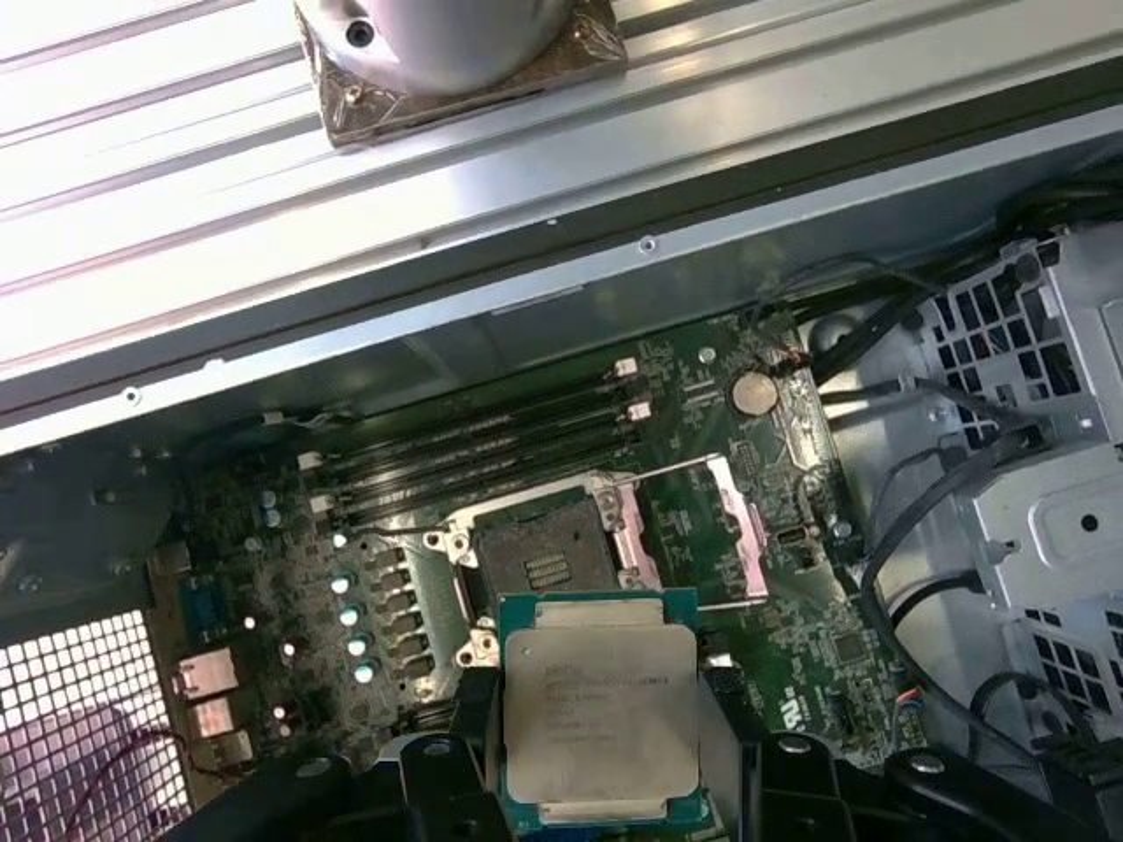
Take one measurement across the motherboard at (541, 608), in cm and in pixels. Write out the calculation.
Physical size: about 30.3 cm
Edges: (187, 703), (857, 525)
Apparent size = sqrt((857 - 187)^2 + (703 - 525)^2) = 693 px
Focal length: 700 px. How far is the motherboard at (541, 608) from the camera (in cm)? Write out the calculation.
Depth = focal length * physical size / apparent size = 700 * 30.3 / 693 = 30.6 cm
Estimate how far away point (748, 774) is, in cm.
11.1
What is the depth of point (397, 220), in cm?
35.3
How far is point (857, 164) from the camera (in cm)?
17.8
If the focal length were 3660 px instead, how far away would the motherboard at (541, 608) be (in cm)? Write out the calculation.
Depth = focal length * physical size / apparent size = 3660 * 30.3 / 693 = 160.0 cm
